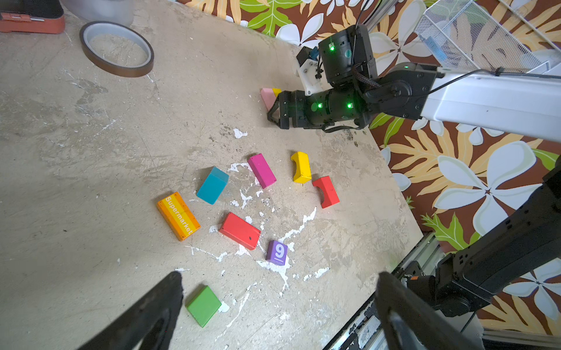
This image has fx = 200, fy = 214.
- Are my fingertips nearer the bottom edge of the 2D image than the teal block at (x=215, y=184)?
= yes
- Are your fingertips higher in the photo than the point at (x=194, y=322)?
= yes
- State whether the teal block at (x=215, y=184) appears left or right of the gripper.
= left
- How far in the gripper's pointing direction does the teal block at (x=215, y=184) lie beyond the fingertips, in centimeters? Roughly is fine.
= 20
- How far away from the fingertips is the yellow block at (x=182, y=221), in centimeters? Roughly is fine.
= 21
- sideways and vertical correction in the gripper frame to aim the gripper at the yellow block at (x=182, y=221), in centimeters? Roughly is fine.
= 13 left / 8 down
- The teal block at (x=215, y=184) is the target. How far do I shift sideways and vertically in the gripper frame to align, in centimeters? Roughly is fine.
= 10 left / 6 down
